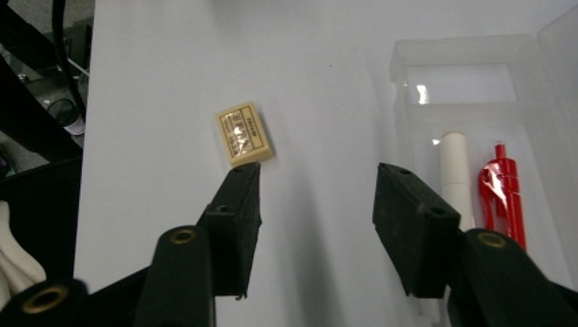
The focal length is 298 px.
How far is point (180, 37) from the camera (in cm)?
21.0
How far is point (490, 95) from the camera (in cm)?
16.7
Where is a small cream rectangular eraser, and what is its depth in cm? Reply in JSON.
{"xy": [246, 135], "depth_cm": 15.9}
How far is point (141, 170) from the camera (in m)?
0.173
